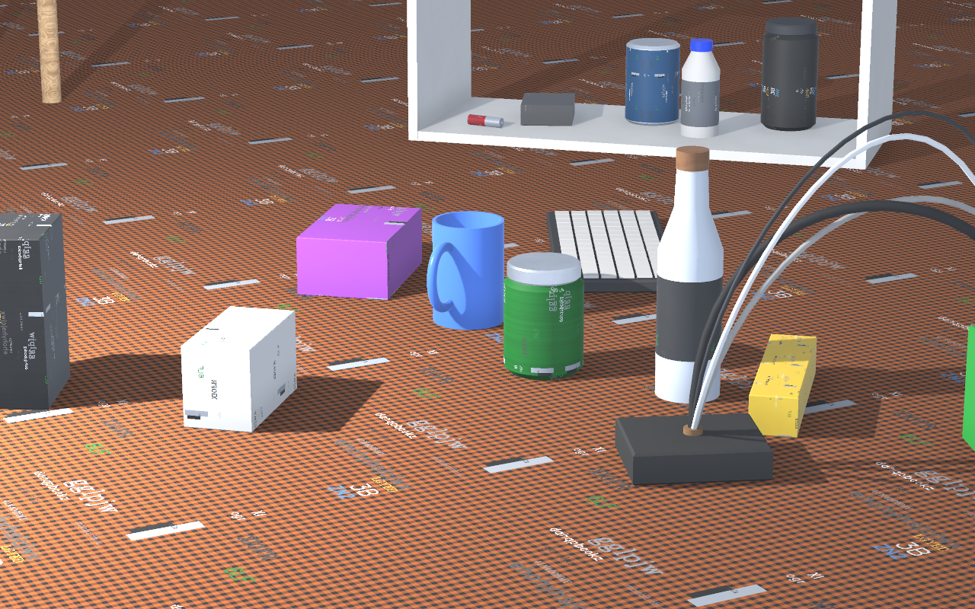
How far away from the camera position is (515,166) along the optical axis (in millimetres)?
3125

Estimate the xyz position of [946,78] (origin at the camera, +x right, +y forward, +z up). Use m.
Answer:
(0.703, 3.694, 0.347)

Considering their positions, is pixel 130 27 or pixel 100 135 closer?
pixel 100 135

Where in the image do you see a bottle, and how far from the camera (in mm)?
(687,279), 2173 mm

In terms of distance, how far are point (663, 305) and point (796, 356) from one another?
0.135 meters

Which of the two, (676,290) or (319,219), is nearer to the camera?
(676,290)

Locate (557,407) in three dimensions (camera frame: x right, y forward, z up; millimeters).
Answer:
(64, 2195, -94)

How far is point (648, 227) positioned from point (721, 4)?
1696 millimetres

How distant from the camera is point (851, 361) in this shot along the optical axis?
2.327 metres

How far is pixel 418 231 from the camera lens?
2.645 m

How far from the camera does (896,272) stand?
263.3cm

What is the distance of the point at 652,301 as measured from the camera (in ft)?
8.280

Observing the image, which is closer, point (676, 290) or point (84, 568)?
point (84, 568)

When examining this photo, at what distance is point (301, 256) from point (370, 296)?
8.5cm

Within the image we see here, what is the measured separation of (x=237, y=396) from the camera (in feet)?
6.965

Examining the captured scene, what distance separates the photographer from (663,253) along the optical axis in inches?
85.88

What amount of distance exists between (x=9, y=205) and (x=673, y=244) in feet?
3.488

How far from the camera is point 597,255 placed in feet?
8.652
